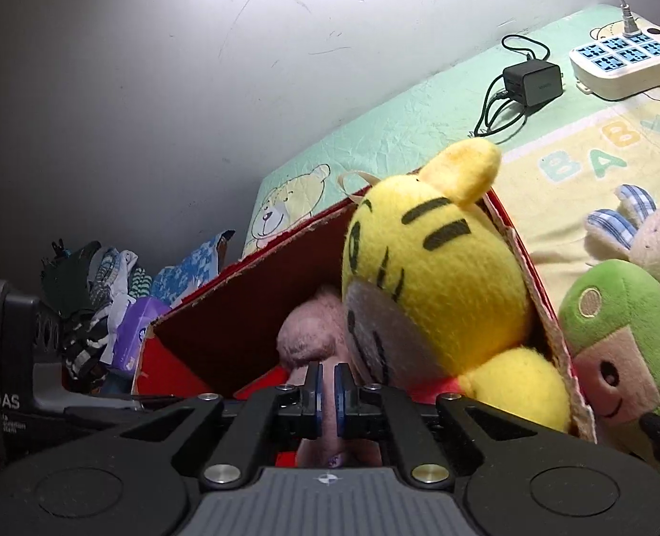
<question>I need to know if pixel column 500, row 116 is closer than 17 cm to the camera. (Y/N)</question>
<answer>N.</answer>
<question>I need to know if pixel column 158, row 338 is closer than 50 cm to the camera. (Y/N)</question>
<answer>Y.</answer>
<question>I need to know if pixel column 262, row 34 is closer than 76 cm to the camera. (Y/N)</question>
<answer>Y.</answer>
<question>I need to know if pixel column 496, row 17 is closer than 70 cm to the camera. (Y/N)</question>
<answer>Y.</answer>
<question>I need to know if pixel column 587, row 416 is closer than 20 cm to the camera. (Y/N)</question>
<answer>Y.</answer>
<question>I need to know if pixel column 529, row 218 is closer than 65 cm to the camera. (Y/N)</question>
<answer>Y.</answer>
